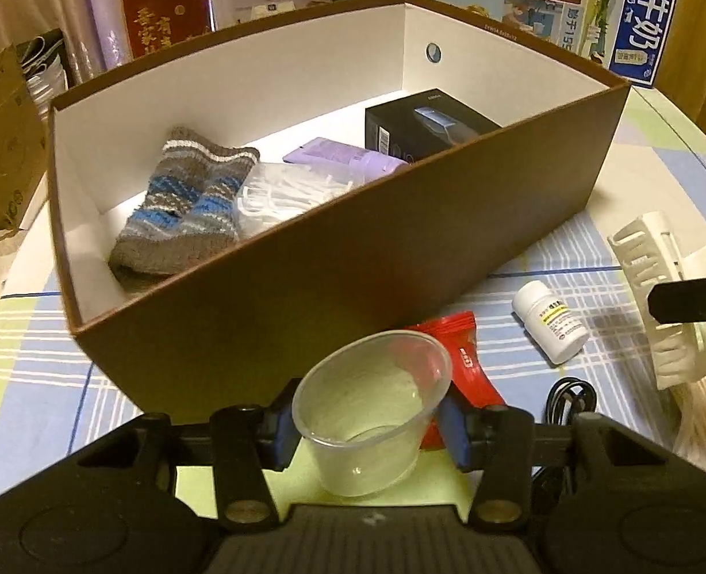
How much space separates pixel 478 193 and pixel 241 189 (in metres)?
0.169

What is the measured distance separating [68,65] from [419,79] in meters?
1.360

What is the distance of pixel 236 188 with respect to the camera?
0.299 m

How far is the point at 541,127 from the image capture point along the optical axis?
186 millimetres

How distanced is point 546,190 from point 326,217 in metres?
0.165

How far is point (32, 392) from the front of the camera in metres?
0.219

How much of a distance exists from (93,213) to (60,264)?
0.190 meters

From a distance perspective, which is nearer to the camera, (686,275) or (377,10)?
(686,275)

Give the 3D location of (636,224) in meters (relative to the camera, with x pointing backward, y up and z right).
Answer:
(-0.169, 0.030, 0.134)

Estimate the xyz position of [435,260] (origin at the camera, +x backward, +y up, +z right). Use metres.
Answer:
(-0.209, 0.013, 0.041)

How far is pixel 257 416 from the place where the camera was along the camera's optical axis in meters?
0.101

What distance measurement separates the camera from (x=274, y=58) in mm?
328

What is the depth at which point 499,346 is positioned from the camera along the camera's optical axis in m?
0.240

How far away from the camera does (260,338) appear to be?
16.2 centimetres

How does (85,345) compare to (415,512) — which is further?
(85,345)

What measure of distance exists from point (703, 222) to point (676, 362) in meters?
0.256

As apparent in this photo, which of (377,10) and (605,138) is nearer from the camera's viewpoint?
(605,138)

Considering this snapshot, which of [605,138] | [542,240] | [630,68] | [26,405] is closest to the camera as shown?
[26,405]

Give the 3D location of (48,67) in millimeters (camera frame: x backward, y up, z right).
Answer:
(-931, 663, -944)

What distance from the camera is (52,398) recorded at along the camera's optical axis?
8.57 inches

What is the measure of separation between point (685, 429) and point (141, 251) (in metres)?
0.344

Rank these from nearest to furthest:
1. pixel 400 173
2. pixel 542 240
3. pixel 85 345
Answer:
1. pixel 85 345
2. pixel 400 173
3. pixel 542 240

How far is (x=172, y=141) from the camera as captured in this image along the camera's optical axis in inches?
12.23
